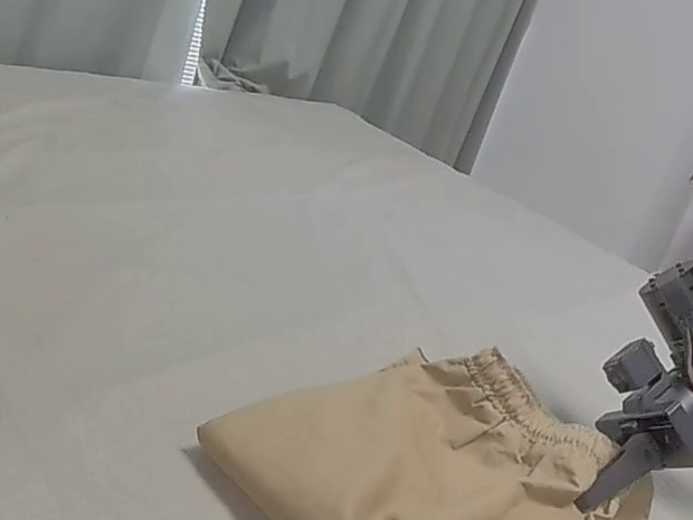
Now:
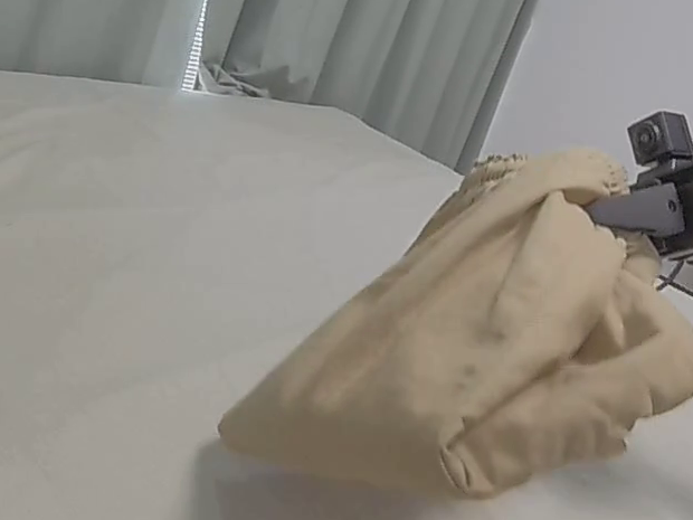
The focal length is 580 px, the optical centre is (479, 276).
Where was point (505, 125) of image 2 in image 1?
[504, 121]
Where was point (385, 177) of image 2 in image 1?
[384, 173]
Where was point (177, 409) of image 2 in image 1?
[175, 406]
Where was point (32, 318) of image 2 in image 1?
[31, 313]
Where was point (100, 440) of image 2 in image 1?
[97, 435]
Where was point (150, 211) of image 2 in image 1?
[148, 207]
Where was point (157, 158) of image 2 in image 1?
[155, 153]
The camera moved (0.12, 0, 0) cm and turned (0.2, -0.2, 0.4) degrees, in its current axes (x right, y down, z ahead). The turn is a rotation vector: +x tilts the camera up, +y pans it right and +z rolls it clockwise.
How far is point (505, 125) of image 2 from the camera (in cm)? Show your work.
In image 1: (504, 121)
Lens distortion: small
Corrected for the turn = (504, 121) rotated by (-0.2, 0.2, -0.4) degrees = (505, 123)
Parallax in y = 123 − 125 = -2 px, too small to triangulate
Depth by eye ≈ 233.7 cm
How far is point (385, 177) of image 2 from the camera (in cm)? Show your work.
In image 1: (384, 173)
Lens distortion: small
Corrected for the turn = (384, 173) rotated by (-0.2, 0.2, -0.4) degrees = (385, 176)
Parallax in y = 176 − 177 = -1 px, too small to triangulate
Depth by eye ≈ 115.9 cm
